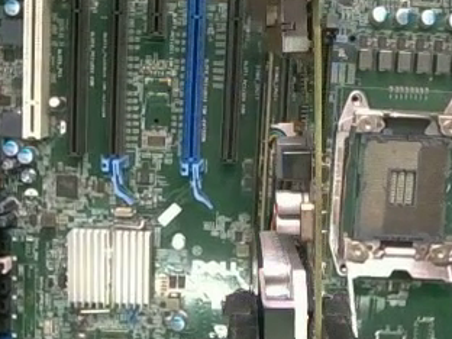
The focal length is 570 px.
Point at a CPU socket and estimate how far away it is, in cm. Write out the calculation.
Pixel: (400, 174)
Edge pixels: (397, 272), (403, 111)
Size in the image = sqrt((403 - 397)^2 + (272 - 111)^2) = 161 px
Actual size: about 8.7 cm
Depth = focal length * actual size / size in the image = 570 * 8.7 / 161 = 30.8 cm
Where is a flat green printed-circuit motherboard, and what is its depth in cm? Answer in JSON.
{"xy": [406, 310], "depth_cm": 32.2}
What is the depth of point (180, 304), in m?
0.315
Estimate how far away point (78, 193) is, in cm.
30.7
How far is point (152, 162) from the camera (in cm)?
30.7
